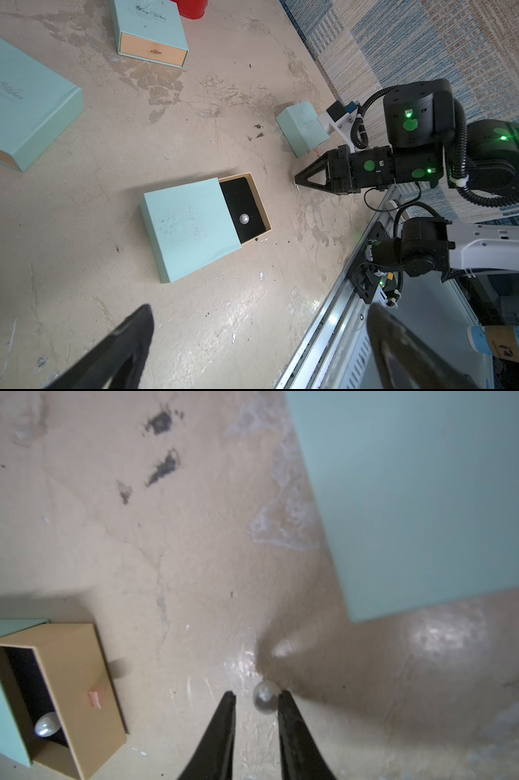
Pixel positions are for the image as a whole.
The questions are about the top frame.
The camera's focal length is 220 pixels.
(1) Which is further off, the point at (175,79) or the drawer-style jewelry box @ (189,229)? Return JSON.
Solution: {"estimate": "point at (175,79)"}
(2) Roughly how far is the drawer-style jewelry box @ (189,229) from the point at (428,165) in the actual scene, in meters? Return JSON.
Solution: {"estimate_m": 0.311}
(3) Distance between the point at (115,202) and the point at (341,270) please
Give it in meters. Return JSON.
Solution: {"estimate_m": 0.383}
